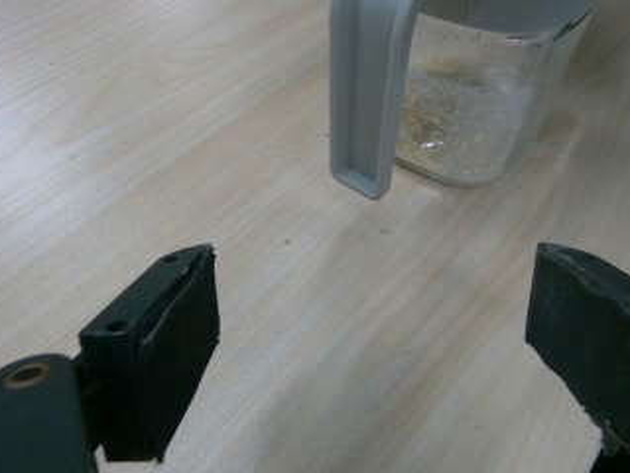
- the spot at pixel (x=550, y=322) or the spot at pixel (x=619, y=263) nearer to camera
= spot at pixel (x=550, y=322)
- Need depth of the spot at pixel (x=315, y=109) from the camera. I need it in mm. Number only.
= 212
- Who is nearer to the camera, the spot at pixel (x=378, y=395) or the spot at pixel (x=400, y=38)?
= spot at pixel (x=400, y=38)
